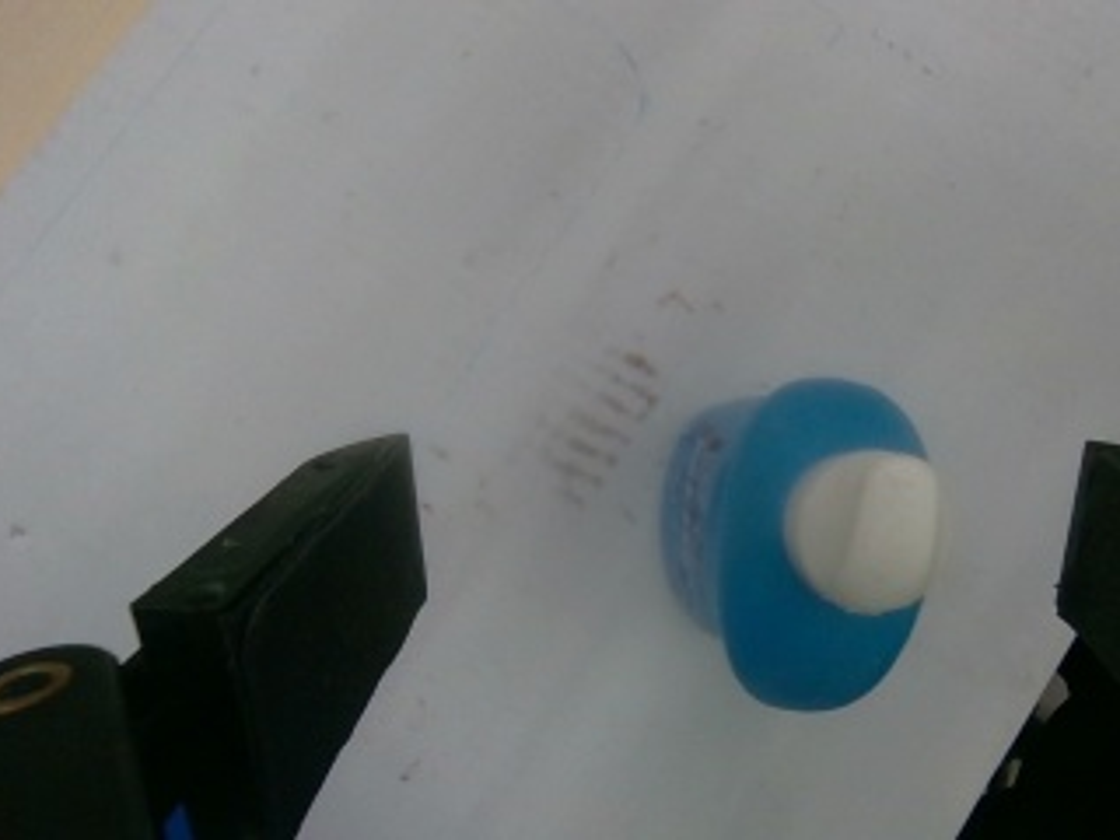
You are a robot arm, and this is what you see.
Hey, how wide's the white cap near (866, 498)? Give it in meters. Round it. ~0.03 m
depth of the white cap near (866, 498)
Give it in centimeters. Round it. ~14 cm
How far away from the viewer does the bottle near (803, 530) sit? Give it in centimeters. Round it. ~15 cm
